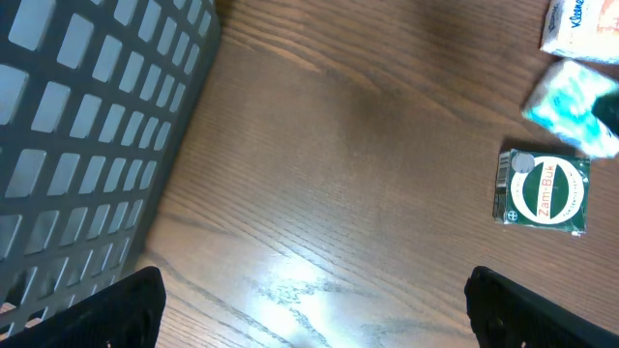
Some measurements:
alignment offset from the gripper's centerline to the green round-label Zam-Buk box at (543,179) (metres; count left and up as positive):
-0.192, -0.044
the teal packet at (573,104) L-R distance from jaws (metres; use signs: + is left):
-0.215
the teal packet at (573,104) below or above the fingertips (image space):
above
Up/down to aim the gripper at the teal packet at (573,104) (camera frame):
up
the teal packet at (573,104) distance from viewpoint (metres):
0.255
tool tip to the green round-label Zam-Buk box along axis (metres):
0.159
